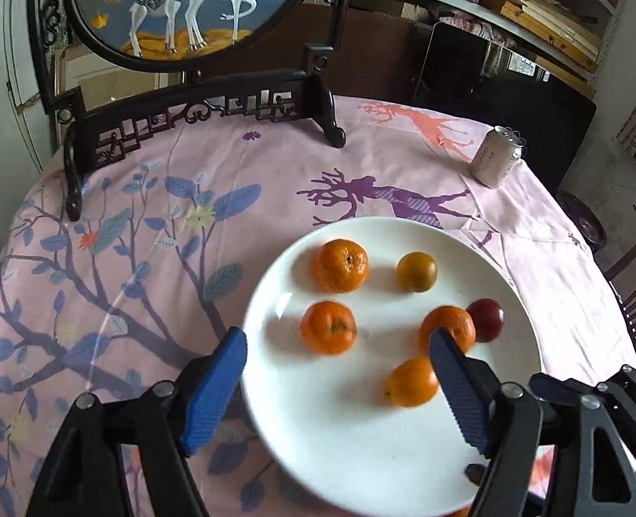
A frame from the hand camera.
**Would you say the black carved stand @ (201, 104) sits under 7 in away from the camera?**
No

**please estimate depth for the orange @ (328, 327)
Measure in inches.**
7.9 in

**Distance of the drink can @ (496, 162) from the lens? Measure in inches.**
14.7 in

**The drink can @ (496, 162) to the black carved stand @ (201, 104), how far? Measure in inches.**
17.0 in

